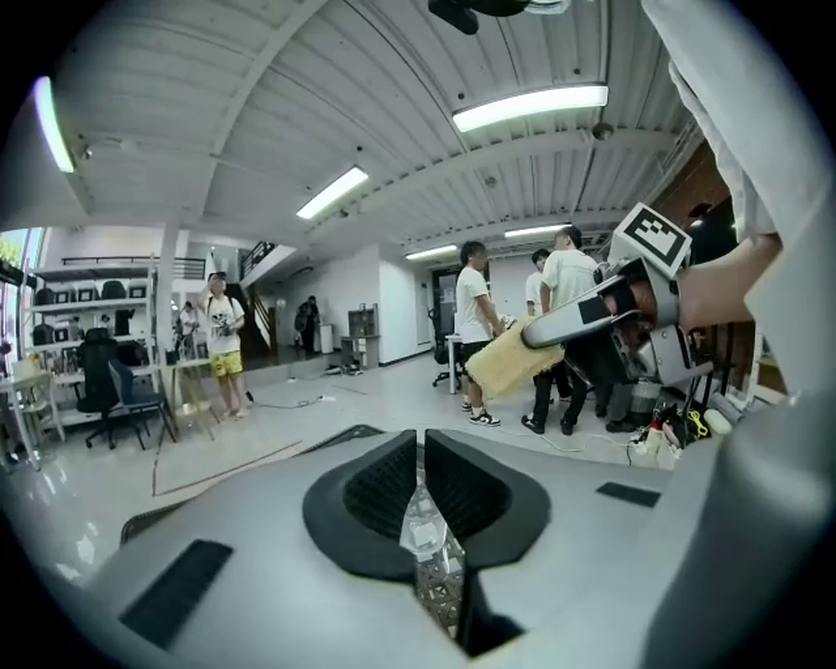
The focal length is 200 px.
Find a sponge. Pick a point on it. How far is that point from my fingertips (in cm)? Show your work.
Where the fingertips would meet: at (433, 424), depth ≈ 11.0 cm
Sponge: at (506, 363), depth ≈ 18.0 cm
Forward = object depth − fingertip depth = 18.0 − 11.0 = 7.0 cm
Right of the fingertips ≈ 7.5 cm
Down from the fingertips ≈ -2.5 cm
Straight-line distance = √(forward² + right² + down²) = √(7.0² + 7.5² + (-2.5)²) = 10.6 cm
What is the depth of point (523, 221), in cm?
325.8
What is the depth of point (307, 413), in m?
1.955
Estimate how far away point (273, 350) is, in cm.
447.7
